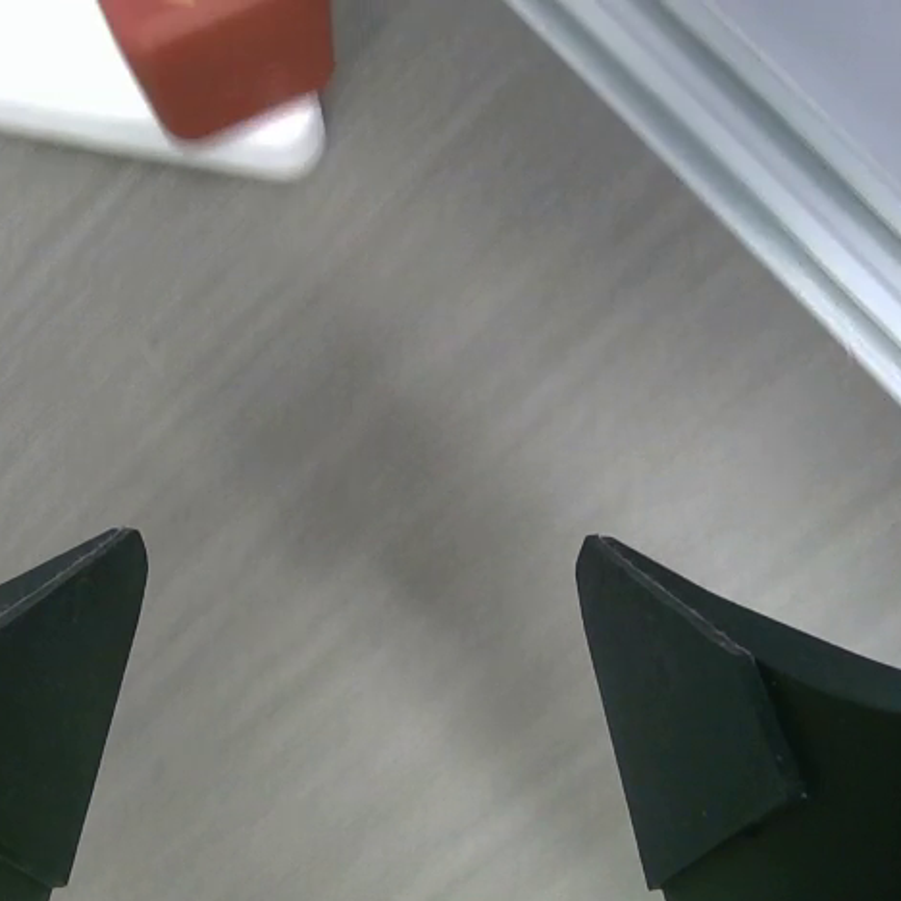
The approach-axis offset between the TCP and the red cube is 4.9 inches.
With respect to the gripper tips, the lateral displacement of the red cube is 1.5 inches to the left.
